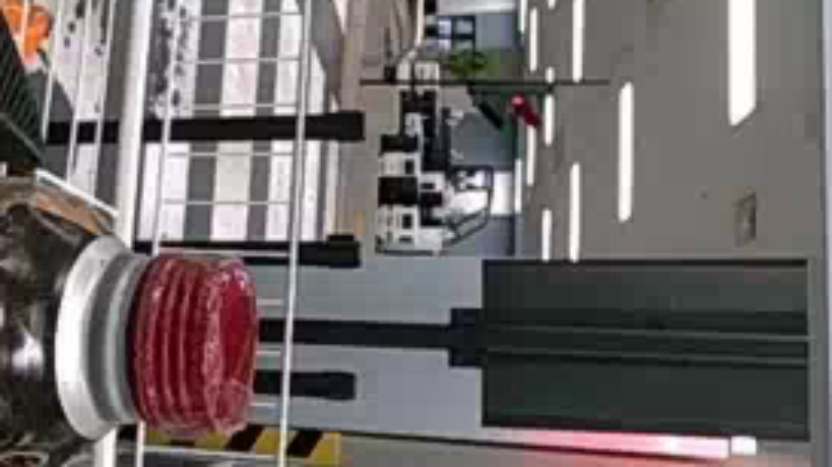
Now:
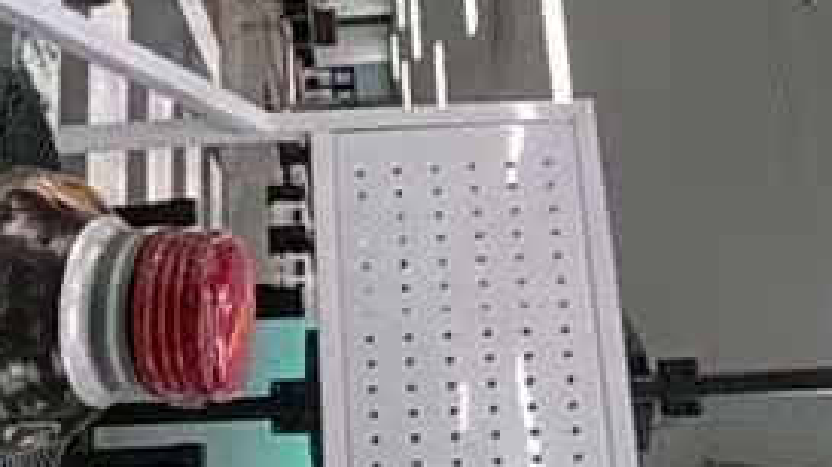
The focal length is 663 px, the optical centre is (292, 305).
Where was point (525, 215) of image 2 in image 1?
out of view
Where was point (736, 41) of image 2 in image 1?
out of view
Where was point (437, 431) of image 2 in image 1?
out of view
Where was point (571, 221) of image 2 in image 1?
out of view
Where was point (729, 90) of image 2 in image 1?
out of view
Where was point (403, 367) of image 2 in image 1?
out of view
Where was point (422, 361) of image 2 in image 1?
out of view
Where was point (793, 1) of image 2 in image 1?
out of view
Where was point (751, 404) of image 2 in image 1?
out of view
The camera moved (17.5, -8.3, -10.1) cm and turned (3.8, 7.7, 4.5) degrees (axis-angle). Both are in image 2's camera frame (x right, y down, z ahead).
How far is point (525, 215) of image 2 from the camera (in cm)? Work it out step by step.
In image 1: out of view, so can't triangulate
Depth by eye ≈ 43.1 cm
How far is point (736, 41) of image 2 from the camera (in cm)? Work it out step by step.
In image 1: out of view, so can't triangulate
Depth by eye ≈ 246.8 cm
